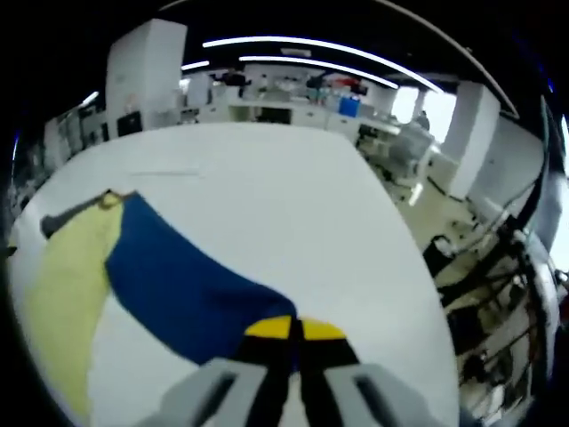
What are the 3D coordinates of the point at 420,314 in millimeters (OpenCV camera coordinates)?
(159, 104, 172)

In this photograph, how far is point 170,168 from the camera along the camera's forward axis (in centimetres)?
34.8

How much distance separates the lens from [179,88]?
1.624 meters

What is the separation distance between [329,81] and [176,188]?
227.13 inches

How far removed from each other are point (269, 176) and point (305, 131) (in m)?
0.386

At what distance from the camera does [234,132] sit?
0.545 metres

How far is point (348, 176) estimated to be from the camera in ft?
1.251

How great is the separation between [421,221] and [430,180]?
164.4 cm

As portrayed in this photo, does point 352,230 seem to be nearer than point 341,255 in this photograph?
No

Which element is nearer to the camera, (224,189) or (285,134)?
(224,189)

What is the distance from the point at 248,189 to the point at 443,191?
372.1 centimetres

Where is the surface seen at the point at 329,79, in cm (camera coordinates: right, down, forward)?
(107.8, -432.0, 400.1)

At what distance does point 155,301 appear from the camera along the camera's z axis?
14.8cm

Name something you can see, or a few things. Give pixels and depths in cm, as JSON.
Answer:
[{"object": "blue sleeve", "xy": [181, 289], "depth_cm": 16.4}]

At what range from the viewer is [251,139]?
1.624ft

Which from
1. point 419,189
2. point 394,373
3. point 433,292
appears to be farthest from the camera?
point 419,189

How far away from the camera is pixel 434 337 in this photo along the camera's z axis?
0.148 metres

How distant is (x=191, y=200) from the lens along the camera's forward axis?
273mm
